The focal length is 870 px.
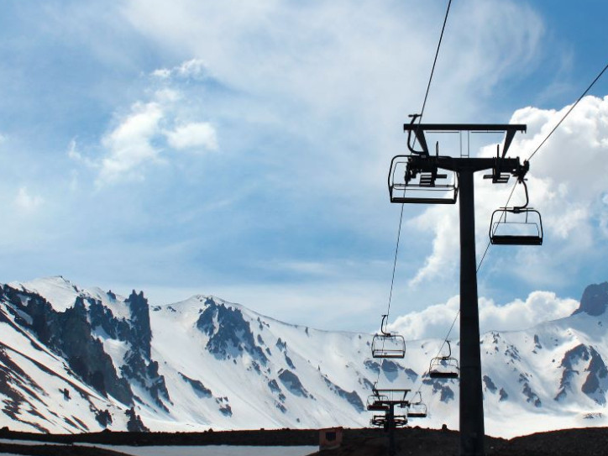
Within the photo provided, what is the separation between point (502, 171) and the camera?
29.3 metres

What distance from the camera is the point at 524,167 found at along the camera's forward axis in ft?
95.1

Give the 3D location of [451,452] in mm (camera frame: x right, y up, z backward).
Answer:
(8758, -13318, -51179)

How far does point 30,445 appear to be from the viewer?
2803 inches

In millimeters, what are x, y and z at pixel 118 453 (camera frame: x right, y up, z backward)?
(-13840, -17022, -67275)

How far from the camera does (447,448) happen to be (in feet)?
173

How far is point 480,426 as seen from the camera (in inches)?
1135

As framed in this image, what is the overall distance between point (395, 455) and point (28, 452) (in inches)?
1161

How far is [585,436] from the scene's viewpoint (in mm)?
44252

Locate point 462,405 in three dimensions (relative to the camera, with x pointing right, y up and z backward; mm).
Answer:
(5386, -6028, -29277)

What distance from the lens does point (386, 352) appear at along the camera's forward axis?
4790 centimetres

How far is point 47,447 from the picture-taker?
68232 millimetres

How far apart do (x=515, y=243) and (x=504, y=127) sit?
161 inches

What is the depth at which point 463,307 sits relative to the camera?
94.7ft
